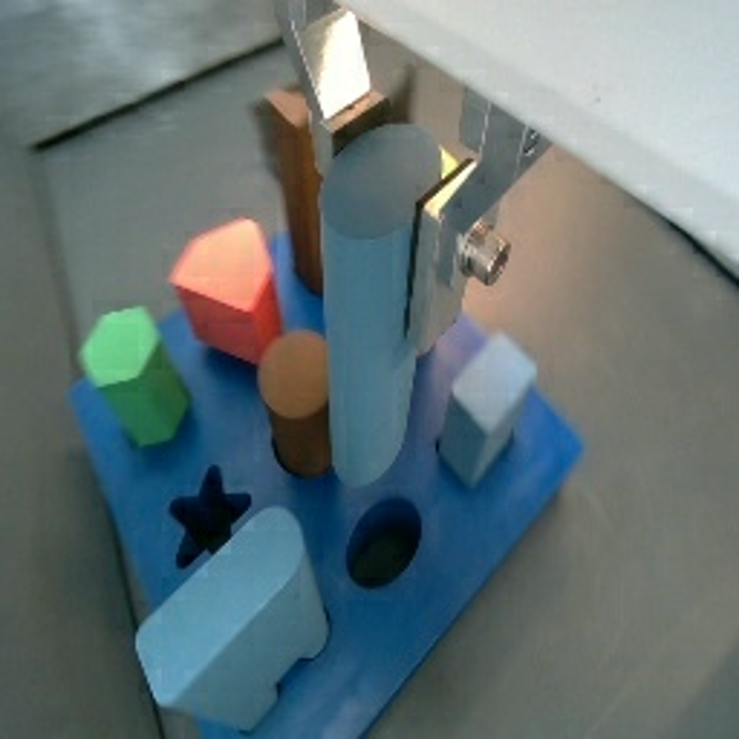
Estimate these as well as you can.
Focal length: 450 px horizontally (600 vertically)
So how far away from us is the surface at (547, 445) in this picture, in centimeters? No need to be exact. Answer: It's about 26 cm away.
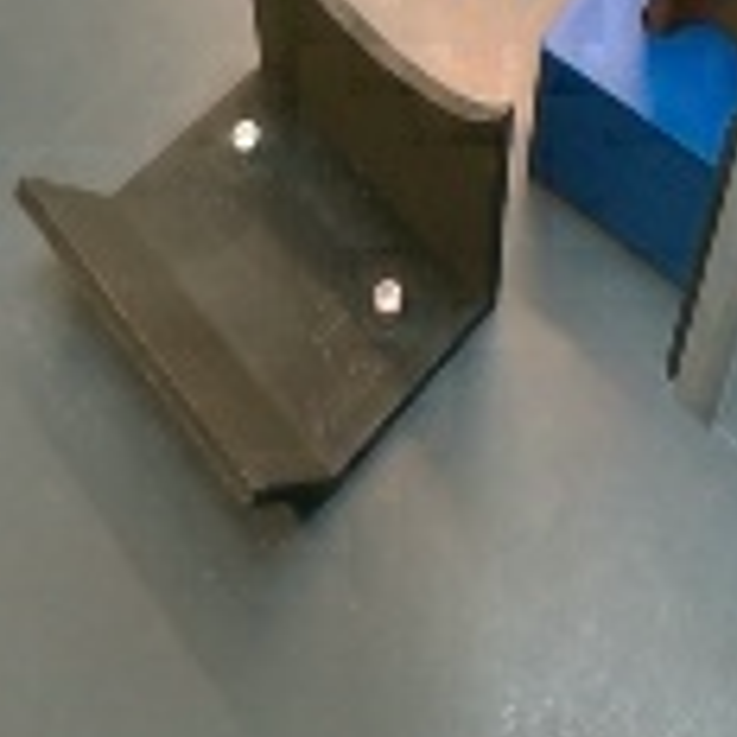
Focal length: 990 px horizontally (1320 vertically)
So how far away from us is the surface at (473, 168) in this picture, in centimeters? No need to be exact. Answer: It's about 30 cm away.
